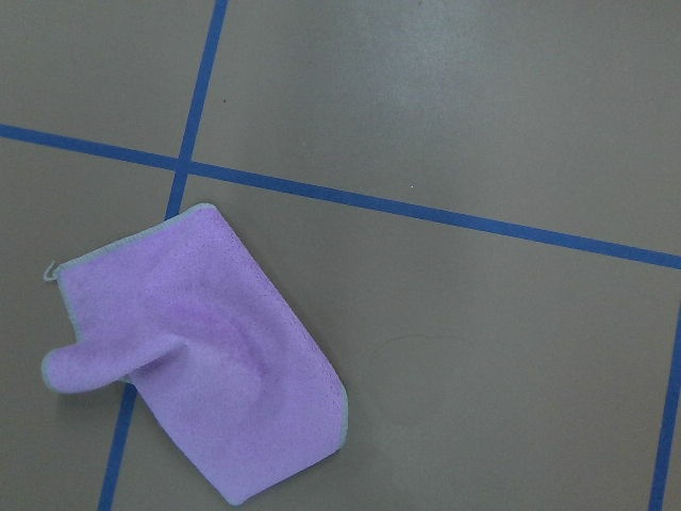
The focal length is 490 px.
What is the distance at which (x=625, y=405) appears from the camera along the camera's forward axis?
1.206ft

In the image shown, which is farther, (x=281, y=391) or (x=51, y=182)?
(x=51, y=182)

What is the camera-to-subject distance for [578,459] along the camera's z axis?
36.5 cm

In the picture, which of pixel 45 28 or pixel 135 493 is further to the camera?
pixel 45 28

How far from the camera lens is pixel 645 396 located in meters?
0.37

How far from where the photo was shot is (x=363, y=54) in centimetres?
38.9

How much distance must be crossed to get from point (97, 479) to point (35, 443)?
55mm

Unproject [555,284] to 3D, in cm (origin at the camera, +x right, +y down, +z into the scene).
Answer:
(16.3, 2.3, 37.4)

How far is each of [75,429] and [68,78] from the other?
0.898 ft

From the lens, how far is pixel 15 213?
383 millimetres

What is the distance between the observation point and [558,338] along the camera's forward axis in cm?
37.2

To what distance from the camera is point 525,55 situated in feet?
1.27

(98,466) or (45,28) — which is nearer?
(98,466)

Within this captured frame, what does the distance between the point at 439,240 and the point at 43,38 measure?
0.35 meters

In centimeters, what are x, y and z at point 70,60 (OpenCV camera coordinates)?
(-21.6, -15.5, 39.1)

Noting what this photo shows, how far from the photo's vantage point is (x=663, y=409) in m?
0.37

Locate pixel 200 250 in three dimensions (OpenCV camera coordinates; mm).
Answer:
(-103, -2, 359)

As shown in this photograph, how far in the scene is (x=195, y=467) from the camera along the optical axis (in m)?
0.37

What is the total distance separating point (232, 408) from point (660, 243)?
34.3cm

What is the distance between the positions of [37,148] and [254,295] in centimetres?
21.0

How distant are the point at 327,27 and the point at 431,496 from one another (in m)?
0.37
